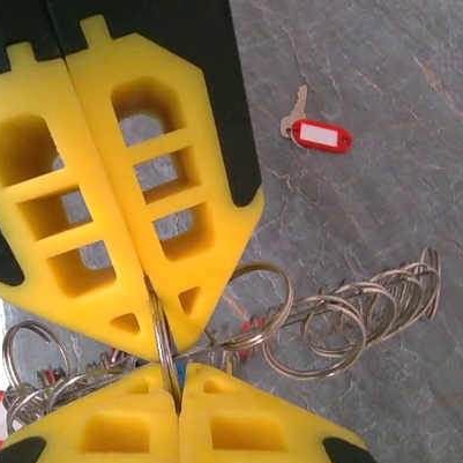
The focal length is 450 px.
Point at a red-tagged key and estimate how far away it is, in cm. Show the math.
Pixel: (310, 134)
Edge pixels: (293, 130), (351, 142)
Size in pixels = sqrt((351 - 293)**2 + (142 - 130)**2) = 59 px
Actual size ~ 4.8 cm
Distance = focal length * actual size / size in pixels = 450 * 4.8 / 59 = 36.6 cm
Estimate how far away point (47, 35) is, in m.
0.069
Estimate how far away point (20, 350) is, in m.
0.295
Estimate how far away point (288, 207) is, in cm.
33.5
